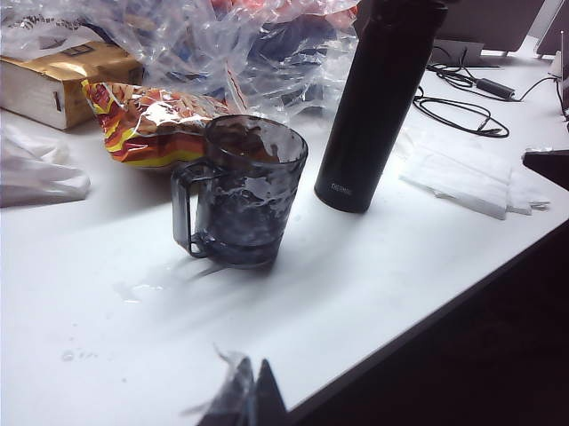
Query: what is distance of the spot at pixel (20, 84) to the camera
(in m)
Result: 0.408 m
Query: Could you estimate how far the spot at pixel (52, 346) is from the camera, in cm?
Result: 23.2 cm
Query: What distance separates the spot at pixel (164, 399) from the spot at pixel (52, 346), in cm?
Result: 7.3 cm
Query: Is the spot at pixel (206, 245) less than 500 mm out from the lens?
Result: yep
